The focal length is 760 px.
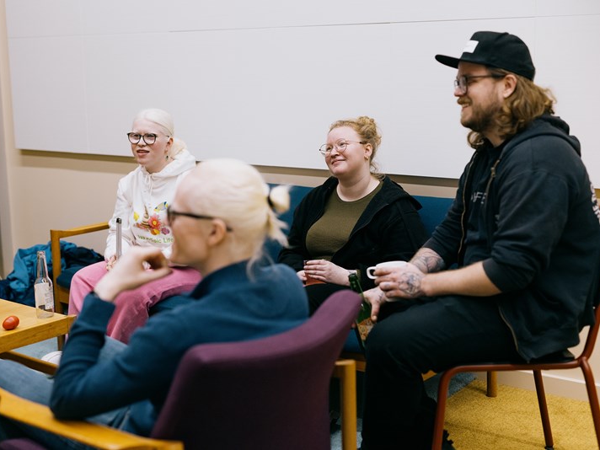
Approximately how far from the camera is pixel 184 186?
1.65 m

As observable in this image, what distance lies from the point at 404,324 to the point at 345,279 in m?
0.71

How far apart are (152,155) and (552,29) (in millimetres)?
1806

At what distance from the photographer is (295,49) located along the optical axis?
361 cm

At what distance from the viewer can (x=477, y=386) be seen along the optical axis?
3340 mm

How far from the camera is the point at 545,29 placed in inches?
117

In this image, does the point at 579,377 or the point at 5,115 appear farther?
the point at 5,115

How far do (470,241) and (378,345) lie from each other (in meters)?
0.46

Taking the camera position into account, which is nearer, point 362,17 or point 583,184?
point 583,184

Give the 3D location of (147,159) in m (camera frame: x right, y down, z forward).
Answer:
(-0.71, -0.30, 3.52)

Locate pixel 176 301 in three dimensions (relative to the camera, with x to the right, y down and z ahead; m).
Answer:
(-0.52, 0.32, 3.16)

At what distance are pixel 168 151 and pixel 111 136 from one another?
0.91 m

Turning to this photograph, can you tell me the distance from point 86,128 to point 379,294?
2.59 m

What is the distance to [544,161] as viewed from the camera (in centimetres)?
217

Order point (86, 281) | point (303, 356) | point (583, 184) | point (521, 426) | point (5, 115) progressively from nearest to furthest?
point (303, 356) < point (583, 184) < point (521, 426) < point (86, 281) < point (5, 115)

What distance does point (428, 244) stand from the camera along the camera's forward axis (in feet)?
8.87

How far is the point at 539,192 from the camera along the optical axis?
213 centimetres

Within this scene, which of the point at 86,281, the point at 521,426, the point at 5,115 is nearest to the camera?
the point at 521,426

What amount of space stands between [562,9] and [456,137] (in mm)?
643

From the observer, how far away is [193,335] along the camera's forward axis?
1472 millimetres

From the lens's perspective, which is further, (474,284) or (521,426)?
(521,426)

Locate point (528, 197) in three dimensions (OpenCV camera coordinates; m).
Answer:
(0.64, -0.08, 2.13)

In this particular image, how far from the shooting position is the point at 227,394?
141cm
